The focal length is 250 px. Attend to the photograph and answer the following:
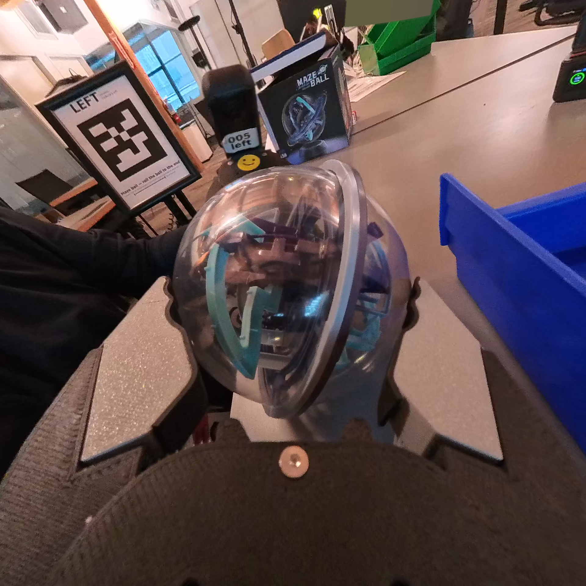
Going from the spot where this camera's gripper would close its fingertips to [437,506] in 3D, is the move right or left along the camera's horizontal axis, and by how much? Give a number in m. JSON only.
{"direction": "right", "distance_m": 0.026}

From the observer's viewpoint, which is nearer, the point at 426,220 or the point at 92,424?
the point at 92,424

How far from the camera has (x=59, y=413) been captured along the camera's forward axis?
0.203 feet

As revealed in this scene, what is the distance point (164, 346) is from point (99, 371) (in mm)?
18

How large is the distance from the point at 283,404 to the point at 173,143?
82.9cm

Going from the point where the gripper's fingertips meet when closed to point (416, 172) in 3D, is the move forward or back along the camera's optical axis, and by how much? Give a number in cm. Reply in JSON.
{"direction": "forward", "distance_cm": 22.9}

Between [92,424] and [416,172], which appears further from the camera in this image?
[416,172]

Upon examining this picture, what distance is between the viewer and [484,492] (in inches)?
1.93

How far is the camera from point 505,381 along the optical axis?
0.071 meters

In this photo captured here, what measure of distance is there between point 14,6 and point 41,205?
311.9 cm

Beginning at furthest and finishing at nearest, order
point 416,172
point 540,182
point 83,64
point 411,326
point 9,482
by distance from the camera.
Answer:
point 83,64, point 416,172, point 540,182, point 411,326, point 9,482

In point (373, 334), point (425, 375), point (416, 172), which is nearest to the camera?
point (425, 375)

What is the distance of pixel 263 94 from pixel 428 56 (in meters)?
0.777

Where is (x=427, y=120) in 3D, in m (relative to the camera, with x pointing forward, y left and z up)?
(0.499, -0.272, 0.350)

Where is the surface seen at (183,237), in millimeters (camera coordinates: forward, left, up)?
(138, 61, 31)

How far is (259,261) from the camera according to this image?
0.115 m

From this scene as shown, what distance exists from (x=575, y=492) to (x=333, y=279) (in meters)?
0.082

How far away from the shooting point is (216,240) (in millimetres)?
122

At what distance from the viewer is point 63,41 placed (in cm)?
438.5

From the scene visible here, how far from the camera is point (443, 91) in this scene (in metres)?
0.576

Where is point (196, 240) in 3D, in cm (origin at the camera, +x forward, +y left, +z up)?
(12.8, 5.0, 2.7)

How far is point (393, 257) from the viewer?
4.75 inches

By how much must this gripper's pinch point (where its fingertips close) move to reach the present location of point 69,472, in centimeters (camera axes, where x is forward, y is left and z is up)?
(-10.1, 4.6, -5.1)

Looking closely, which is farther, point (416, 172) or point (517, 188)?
point (416, 172)

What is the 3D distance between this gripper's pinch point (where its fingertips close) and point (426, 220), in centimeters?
22.8

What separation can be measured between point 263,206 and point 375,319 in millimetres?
79

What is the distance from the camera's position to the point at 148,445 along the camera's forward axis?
0.187 ft
